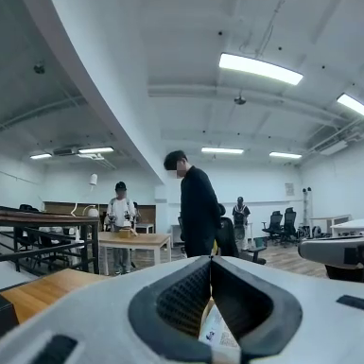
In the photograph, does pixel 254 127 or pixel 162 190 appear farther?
pixel 162 190

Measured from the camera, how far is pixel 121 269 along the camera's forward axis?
2241 millimetres

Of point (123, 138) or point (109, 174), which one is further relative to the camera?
point (109, 174)

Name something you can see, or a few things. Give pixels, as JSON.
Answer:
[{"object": "packet", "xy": [216, 326]}]

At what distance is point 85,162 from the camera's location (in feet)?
16.966

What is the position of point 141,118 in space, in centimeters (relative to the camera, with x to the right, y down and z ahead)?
(-76.5, -115.3, 252.8)

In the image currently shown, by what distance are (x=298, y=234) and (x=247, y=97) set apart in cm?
471.0

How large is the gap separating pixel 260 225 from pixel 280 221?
0.806 m

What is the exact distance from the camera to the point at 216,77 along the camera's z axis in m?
2.462

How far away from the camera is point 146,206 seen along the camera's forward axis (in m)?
5.004

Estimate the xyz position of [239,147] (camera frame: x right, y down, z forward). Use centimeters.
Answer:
(190.4, -120.3, 446.7)

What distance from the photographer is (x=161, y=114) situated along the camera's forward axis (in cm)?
351.6

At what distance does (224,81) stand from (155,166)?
100.81 inches

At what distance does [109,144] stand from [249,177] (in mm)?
5129

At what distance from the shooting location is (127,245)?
148.7 centimetres

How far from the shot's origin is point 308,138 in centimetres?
374.8

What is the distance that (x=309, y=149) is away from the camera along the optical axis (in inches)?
149.54

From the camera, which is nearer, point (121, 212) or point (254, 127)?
point (121, 212)
